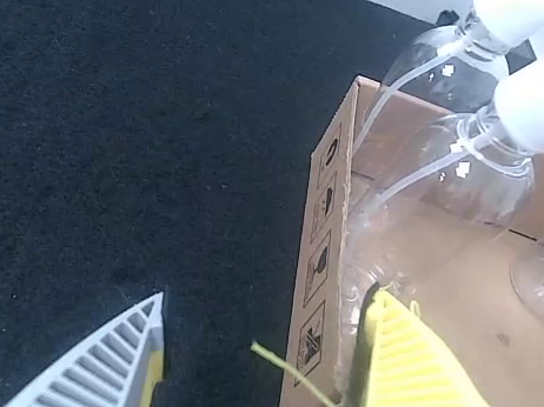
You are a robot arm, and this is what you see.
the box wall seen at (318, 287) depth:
19.3 cm
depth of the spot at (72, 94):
25.3 cm
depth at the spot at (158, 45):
29.9 cm
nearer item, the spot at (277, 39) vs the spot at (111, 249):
The spot at (111, 249)
